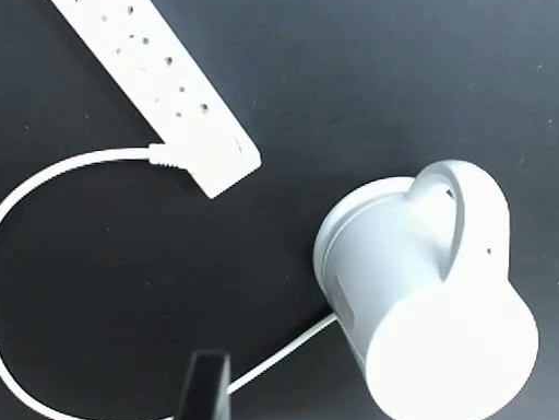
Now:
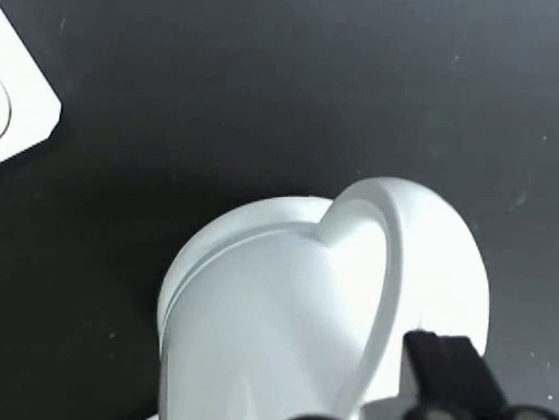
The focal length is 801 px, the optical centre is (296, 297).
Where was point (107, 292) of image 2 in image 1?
[283, 251]
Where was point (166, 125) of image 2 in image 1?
[312, 148]
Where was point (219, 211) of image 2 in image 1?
[345, 193]
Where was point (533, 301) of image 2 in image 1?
[539, 222]
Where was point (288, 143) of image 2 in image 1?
[382, 148]
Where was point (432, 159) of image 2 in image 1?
[467, 144]
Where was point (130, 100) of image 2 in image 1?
[292, 137]
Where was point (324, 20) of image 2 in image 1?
[396, 77]
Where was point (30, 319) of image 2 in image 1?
[239, 273]
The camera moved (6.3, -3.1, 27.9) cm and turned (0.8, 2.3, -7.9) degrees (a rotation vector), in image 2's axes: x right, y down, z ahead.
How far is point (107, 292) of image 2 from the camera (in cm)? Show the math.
In image 1: (283, 251)
Lens distortion: small
With the camera's turn undone = (283, 251) rotated by (-0.8, -2.3, 7.9) degrees = (257, 259)
Disparity in x = 257 − 107 = 150 px
Pixels from centre = 257 − 296 = -39 px
Depth = (focal length × move right − pixels from centre × move ahead) ÷ disparity = (801 × 6.3 − (-39) × 27.9) ÷ 150 = (5046.3 − (-1088.1)) ÷ 150 = 6134.4 ÷ 150 = 40.9 cm
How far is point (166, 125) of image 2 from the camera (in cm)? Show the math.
In image 1: (312, 148)
Lens distortion: small
With the camera's turn undone = (312, 148) rotated by (-0.8, -2.3, 7.9) degrees = (299, 161)
Disparity in x = 299 − 166 = 133 px
Pixels from centre = 299 − 296 = 3 px
Depth = (focal length × move right − pixels from centre × move ahead) ÷ disparity = (801 × 6.3 − 3 × 27.9) ÷ 133 = (5046.3 − 83.7) ÷ 133 = 4962.6 ÷ 133 = 37.3 cm
